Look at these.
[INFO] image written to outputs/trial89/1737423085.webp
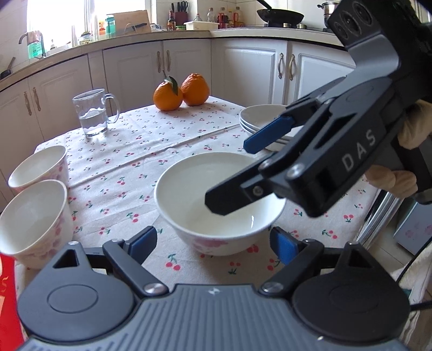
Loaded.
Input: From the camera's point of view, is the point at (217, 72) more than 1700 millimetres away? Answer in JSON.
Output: {"result": false}
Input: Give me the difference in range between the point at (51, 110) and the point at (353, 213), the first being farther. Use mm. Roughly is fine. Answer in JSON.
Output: {"result_mm": 577}
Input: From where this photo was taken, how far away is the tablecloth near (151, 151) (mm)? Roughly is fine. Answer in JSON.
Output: {"result_mm": 328}
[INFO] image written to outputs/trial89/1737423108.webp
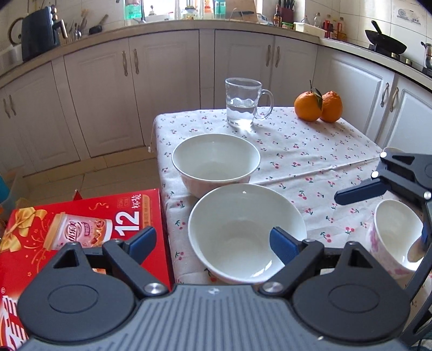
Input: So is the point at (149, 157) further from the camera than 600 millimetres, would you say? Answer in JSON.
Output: {"result": true}
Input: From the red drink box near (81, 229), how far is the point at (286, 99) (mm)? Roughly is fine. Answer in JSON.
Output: {"result_mm": 1410}
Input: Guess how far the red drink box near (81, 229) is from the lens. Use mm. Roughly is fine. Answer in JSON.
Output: {"result_mm": 246}
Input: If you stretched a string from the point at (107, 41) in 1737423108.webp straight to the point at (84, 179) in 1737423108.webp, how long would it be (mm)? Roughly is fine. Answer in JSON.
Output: {"result_mm": 857}
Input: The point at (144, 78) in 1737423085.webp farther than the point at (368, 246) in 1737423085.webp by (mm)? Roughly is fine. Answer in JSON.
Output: {"result_mm": 431}
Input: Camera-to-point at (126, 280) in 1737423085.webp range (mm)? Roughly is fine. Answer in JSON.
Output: {"result_mm": 66}
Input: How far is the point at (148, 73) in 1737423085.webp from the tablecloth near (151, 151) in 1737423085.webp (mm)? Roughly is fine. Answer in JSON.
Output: {"result_mm": 1005}
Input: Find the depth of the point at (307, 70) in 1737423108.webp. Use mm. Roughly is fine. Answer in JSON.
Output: {"result_mm": 1147}
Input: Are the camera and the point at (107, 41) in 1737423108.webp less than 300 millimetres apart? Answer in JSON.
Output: {"result": false}
